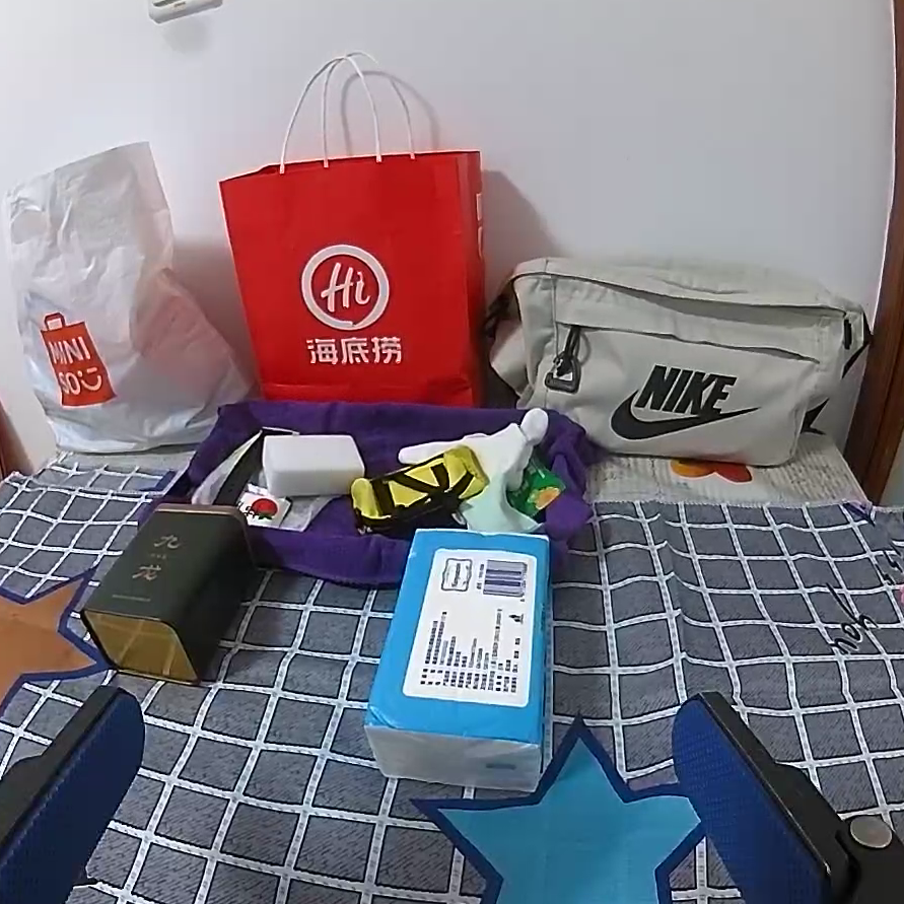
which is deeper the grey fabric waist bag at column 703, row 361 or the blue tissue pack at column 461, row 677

the grey fabric waist bag

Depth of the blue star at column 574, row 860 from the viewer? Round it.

28 cm

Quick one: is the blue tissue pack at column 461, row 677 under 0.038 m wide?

no

